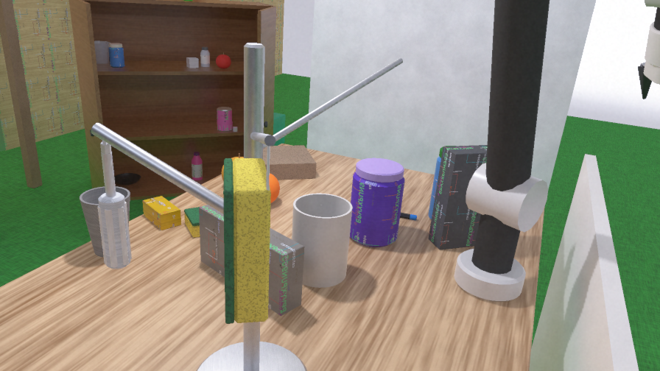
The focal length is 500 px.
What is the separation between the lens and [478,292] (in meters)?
0.693

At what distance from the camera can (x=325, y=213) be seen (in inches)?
29.17

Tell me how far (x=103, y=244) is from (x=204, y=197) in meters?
0.138

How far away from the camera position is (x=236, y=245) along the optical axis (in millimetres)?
312

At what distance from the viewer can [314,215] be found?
2.431 feet

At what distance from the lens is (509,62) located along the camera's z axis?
56.1cm

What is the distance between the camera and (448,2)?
118.7cm

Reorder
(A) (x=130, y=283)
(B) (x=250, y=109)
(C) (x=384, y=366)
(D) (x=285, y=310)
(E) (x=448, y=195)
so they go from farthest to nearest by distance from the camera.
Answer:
(E) (x=448, y=195) > (A) (x=130, y=283) > (D) (x=285, y=310) > (C) (x=384, y=366) > (B) (x=250, y=109)

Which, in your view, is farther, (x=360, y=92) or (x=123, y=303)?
(x=360, y=92)

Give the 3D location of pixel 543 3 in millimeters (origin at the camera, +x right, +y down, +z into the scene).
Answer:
(227, -194, 527)

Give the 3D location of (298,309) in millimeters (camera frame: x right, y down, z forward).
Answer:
(-41, 162, 648)

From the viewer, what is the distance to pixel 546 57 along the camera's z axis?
1.140m

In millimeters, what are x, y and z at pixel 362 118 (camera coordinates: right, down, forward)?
(89, -184, 1374)

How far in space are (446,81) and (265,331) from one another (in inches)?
34.06

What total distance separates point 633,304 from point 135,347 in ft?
6.220

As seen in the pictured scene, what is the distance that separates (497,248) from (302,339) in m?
0.294

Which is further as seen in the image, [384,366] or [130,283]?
[130,283]

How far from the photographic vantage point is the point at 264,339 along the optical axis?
1.933 feet

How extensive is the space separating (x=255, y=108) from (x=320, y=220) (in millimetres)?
285

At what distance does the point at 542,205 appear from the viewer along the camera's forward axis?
0.673 metres

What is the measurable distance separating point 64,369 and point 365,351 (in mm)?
327

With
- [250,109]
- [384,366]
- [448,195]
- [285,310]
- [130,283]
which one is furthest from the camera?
[448,195]

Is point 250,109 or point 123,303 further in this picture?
point 123,303
